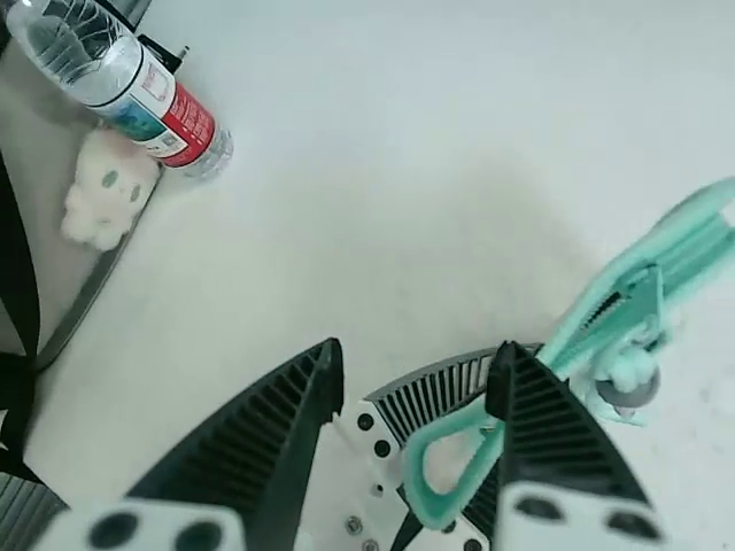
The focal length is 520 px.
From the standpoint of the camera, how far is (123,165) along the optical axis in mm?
438

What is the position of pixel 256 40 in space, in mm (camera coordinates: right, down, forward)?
(-116, -223, 492)

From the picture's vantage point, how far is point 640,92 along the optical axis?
36.4 cm

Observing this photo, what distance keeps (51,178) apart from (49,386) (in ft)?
0.629

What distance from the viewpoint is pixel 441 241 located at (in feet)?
1.245

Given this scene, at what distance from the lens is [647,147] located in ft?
1.156

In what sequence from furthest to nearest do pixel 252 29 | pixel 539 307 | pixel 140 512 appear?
pixel 252 29 > pixel 539 307 > pixel 140 512

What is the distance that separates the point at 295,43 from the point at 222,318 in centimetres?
25.9

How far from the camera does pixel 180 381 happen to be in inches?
16.46

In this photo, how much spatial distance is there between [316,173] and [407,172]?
79 mm

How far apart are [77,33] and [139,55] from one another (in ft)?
0.124

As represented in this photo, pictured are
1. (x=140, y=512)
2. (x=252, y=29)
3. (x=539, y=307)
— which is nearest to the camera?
(x=140, y=512)

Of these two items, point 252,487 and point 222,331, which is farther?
point 222,331

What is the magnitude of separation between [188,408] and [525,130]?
334 mm

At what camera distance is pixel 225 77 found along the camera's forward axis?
49.1cm

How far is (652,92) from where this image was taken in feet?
1.187

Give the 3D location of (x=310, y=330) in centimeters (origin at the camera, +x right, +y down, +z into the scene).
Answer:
(-5.3, 4.1, 39.4)

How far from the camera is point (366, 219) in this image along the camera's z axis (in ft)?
1.325

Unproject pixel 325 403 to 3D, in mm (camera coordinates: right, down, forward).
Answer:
(-13, 30, 122)

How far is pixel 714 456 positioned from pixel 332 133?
351 mm

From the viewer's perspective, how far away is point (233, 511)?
76 millimetres

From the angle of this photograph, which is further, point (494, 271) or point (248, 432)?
point (494, 271)
